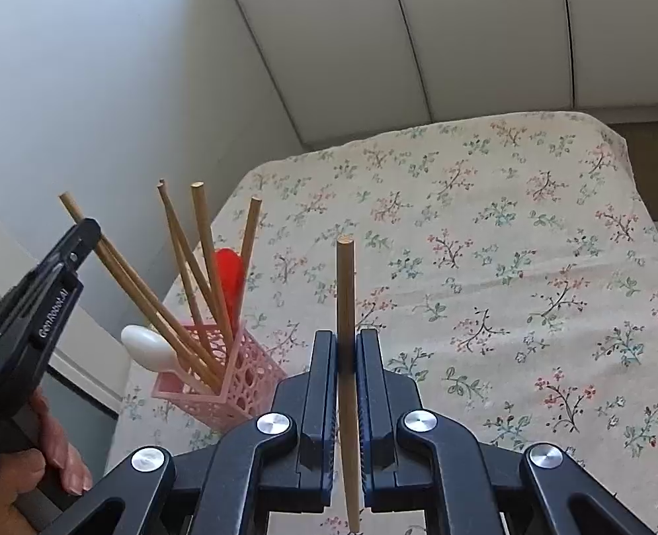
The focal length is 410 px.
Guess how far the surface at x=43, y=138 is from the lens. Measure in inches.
18.3 in.
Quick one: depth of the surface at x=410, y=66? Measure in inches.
36.6 in.
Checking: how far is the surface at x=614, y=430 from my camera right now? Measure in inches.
9.8 in.
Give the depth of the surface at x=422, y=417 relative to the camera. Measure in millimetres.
78 mm.
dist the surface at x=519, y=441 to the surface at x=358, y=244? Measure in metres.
0.300 m.
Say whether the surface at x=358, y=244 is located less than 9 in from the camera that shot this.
No.
